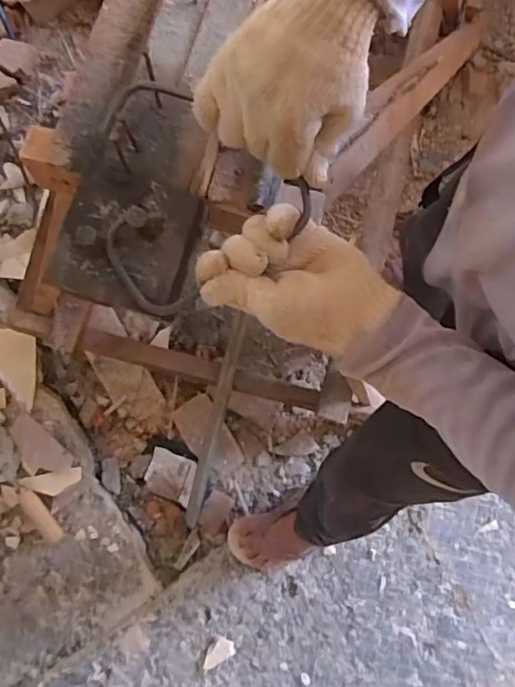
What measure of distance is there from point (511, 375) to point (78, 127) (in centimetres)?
40.0

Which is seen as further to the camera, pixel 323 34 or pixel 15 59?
pixel 15 59

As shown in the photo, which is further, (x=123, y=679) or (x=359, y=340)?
(x=123, y=679)

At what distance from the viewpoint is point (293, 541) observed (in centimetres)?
112.0

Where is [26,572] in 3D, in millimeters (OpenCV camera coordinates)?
(-455, 442, 1191)

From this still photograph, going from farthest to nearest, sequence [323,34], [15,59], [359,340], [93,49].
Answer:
[15,59] > [93,49] > [359,340] > [323,34]

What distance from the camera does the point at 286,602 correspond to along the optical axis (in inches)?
45.58

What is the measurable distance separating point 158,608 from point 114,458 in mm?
309

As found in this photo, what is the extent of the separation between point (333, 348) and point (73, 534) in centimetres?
98.4

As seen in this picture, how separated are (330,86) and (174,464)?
3.376ft

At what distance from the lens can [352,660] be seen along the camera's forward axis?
1.146m

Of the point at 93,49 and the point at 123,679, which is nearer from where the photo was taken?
the point at 93,49

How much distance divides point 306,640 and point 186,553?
296 mm

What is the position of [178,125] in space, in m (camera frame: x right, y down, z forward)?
(-0.063, -0.184, 0.432)

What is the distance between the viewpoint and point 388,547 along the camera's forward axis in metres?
1.142

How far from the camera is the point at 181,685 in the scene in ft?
3.792

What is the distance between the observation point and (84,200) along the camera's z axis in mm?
426

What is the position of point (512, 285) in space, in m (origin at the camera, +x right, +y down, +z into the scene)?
(0.155, -0.037, 0.313)

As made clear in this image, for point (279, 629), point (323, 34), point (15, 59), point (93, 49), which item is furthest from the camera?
point (15, 59)

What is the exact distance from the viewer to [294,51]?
1.034ft

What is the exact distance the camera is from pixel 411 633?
1.136m

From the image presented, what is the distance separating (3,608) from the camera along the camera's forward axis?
119.8 centimetres

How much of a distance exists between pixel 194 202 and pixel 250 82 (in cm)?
11.7
